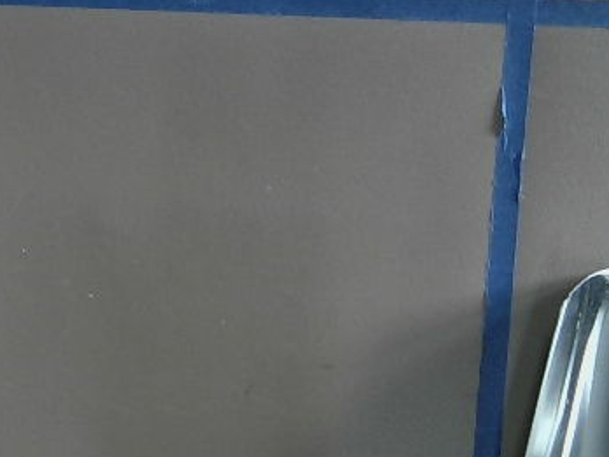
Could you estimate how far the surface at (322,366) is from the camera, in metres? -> Its depth is about 0.311m.
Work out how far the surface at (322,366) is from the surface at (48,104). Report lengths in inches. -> The distance is about 5.9in.
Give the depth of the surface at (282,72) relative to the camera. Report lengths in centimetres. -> Estimated at 31.1cm.
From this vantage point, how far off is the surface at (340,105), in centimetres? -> Approximately 31.0cm.
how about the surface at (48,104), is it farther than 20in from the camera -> No.
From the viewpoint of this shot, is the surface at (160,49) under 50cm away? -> Yes.
